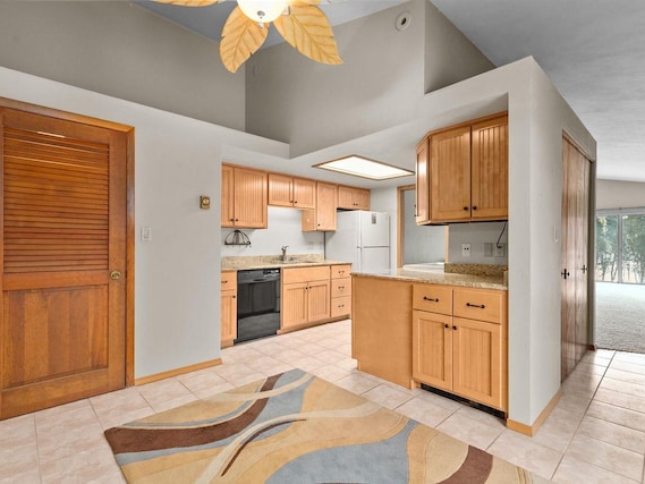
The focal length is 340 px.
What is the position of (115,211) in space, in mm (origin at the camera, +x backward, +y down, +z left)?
(-2723, -247, 1672)

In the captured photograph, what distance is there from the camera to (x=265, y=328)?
4.24 m

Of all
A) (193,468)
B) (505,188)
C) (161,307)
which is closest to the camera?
(193,468)

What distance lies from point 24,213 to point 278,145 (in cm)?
233

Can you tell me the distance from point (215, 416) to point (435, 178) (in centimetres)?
246

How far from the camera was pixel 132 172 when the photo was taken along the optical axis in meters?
2.79

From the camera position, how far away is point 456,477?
1.72 m

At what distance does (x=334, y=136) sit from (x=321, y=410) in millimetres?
2425

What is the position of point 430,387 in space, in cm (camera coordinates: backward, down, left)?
(-276, 116, -86)

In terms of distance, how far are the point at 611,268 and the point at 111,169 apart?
1137 centimetres

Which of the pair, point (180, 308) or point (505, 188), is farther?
point (180, 308)

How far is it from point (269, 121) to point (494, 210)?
2.69 metres

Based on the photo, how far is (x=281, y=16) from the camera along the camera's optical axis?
5.48ft

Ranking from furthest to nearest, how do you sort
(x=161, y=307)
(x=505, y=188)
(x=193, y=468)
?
1. (x=161, y=307)
2. (x=505, y=188)
3. (x=193, y=468)

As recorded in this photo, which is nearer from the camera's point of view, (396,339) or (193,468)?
(193,468)

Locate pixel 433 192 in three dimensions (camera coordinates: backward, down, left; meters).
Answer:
(-2.91, -0.42, -0.94)

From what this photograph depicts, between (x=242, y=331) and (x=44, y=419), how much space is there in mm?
1984

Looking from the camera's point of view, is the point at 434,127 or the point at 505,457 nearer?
the point at 505,457

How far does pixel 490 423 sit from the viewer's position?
2.26 metres

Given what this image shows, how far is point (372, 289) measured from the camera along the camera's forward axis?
3028 mm

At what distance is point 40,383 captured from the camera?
7.87ft

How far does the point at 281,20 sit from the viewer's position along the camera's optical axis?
168 centimetres

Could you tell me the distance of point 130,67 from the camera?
10.5 feet
